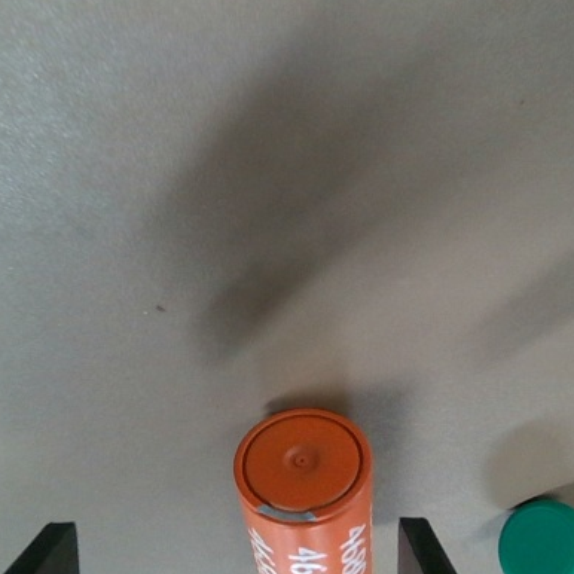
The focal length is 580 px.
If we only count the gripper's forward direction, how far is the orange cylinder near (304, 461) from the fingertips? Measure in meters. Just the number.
0.024
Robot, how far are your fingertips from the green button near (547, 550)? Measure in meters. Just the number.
0.129
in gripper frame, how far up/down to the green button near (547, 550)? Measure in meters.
0.031 down
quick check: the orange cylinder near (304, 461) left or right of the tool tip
right
